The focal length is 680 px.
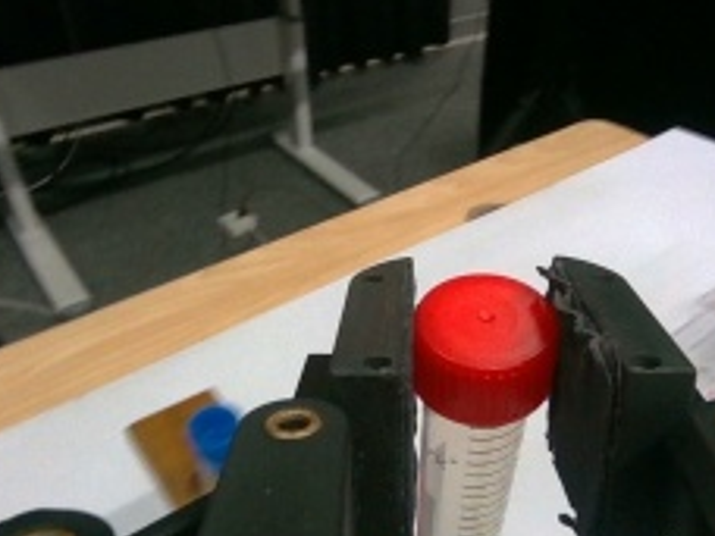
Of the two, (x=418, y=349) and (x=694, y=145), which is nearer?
(x=418, y=349)

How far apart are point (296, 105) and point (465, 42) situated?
1.270 metres

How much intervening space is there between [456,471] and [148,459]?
0.593 feet

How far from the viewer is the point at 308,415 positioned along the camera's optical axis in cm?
7.2

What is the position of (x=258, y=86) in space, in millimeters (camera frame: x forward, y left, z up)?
(2398, 332, 621)

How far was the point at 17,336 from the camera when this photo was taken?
141.6cm

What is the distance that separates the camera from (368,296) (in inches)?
3.52

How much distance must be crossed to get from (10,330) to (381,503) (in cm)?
153.2

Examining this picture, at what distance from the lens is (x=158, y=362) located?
1.369 ft

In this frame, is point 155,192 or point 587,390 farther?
point 155,192

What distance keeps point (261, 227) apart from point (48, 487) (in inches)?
54.91

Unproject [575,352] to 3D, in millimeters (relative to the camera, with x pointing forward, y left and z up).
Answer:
(83, -27, -11)

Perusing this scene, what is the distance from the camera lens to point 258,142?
6.975 ft

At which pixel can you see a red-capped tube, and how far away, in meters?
[475, 437], 0.093 meters

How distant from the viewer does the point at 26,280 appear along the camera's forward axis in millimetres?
1574

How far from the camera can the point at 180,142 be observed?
2.129 meters

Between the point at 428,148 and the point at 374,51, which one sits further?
the point at 374,51

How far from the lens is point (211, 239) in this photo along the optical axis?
168.5cm
